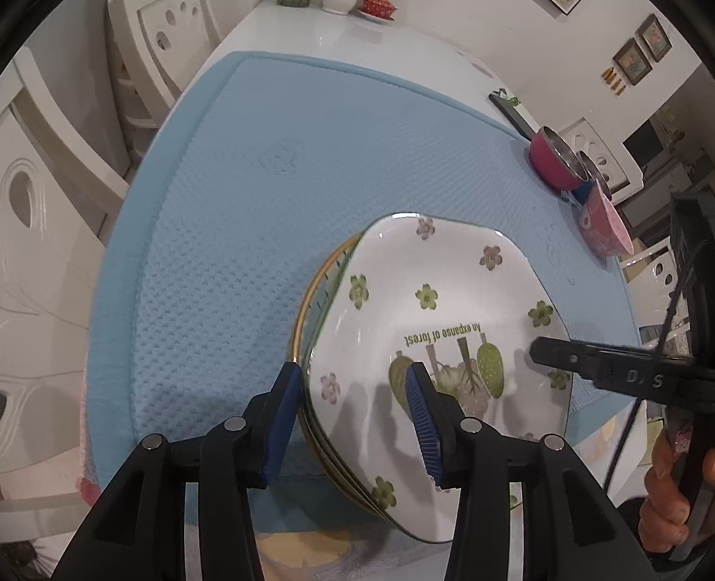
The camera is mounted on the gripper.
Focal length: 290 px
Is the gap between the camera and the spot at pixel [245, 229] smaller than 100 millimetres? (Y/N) N
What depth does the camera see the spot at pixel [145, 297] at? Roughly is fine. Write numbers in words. one hundred thirty-six millimetres
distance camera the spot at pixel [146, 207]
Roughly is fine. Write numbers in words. one hundred fifty-five millimetres
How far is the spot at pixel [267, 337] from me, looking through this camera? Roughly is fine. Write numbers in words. one hundred fifty-four millimetres
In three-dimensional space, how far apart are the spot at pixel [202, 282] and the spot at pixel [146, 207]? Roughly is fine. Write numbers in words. seventy-six millimetres
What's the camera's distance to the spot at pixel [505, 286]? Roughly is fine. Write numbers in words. one hundred eighty-five millimetres
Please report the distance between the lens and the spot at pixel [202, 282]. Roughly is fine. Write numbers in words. one hundred fifty-three millimetres
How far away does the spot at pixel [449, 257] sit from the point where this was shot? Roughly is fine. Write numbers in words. one hundred seventy-four millimetres
